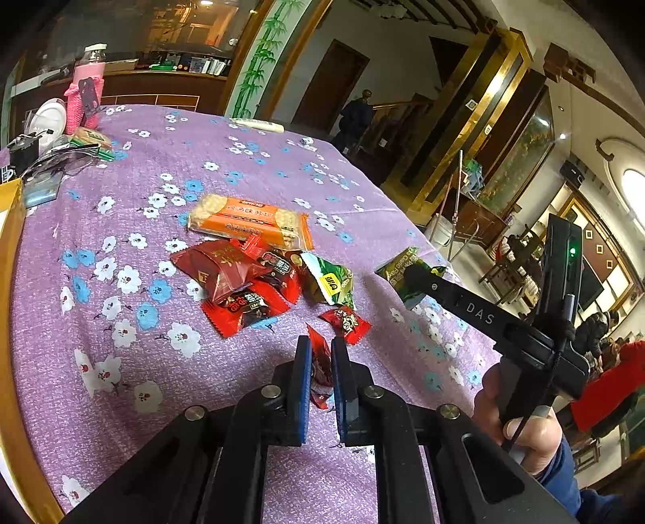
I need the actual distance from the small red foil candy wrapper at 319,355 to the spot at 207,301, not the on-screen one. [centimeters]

9.3

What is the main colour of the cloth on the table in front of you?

Light purple

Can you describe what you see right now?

I see several packaged snacks on a flowered cloth, with black gripper jaws in front of them, a hand holding a black device on the right, and a room with stairs behind.

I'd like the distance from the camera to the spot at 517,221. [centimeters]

322.2

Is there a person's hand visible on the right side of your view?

Yes, a hand is holding a black device on the right.

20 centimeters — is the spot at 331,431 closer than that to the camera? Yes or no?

yes

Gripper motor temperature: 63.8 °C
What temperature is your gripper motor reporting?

63.8 °C

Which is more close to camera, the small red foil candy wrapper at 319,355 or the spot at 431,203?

small red foil candy wrapper at 319,355

